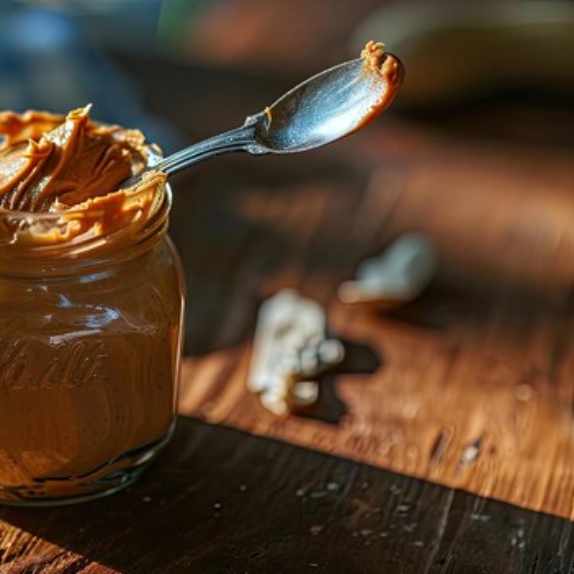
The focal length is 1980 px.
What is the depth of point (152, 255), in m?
0.506
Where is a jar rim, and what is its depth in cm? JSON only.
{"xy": [17, 224], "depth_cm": 48.1}
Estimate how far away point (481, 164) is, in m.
0.713
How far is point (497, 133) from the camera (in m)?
0.738
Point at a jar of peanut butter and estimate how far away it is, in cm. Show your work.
Position in the image: (31, 308)
Opposite edges: (25, 115), (35, 504)
Size in the image = √((35 − 25)² + (504 − 115)²) = 389 px
Actual size ≈ 9.7 cm
Depth = focal length × actual size ÷ size in the image = 1980 × 9.7 ÷ 389 = 49.4 cm
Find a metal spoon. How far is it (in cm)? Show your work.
Position in the image: (306, 112)
Opposite edges: (126, 183), (401, 72)
Size in the image = √((401 − 126)² + (183 − 72)²) = 297 px
Actual size ≈ 7.3 cm
Depth = focal length × actual size ÷ size in the image = 1980 × 7.3 ÷ 297 = 48.7 cm
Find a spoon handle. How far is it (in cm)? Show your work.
Position in the image: (215, 147)
Opposite edges: (152, 169), (264, 116)
Size in the image = √((264 − 152)² + (169 − 116)²) = 124 px
Actual size ≈ 3.1 cm
Depth = focal length × actual size ÷ size in the image = 1980 × 3.1 ÷ 124 = 49.5 cm
